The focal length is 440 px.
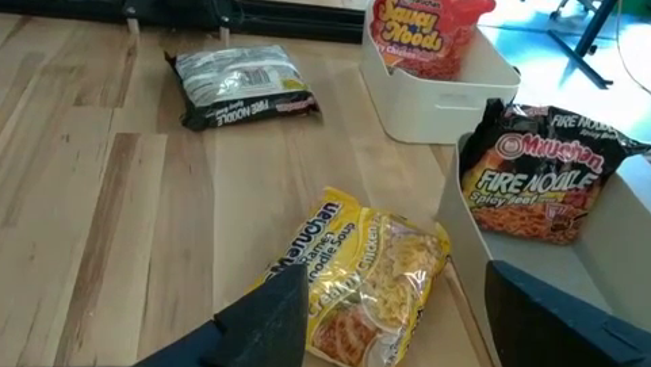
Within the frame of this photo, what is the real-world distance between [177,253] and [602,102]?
2919 mm

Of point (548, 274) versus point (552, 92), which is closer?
point (548, 274)

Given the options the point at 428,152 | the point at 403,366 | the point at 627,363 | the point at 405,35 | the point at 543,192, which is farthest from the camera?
the point at 405,35

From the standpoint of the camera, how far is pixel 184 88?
1.505ft

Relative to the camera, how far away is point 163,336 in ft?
0.93

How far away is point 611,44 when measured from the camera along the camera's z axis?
3.30 m

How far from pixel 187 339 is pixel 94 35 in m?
0.57

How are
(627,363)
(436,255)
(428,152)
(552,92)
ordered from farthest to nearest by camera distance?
(552,92) → (428,152) → (436,255) → (627,363)

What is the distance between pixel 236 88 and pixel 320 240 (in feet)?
0.67

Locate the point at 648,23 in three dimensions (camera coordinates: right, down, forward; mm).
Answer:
(2943, -1457, 3801)

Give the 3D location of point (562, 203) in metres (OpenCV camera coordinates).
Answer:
(0.203, 0.017, 0.359)

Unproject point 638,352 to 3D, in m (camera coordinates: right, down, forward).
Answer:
(0.045, 0.024, 0.058)

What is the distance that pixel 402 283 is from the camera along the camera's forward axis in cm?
29.0

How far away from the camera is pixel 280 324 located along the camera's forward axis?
7.8 centimetres

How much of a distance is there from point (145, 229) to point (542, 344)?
322 millimetres

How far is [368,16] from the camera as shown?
53.8cm

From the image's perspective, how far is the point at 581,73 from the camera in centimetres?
281.9

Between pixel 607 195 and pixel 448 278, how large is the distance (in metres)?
0.15

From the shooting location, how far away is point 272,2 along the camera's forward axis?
649 mm

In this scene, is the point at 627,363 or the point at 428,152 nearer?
the point at 627,363

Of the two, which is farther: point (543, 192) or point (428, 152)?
point (428, 152)

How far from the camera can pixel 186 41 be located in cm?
56.9

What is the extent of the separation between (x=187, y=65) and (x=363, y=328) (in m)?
0.35
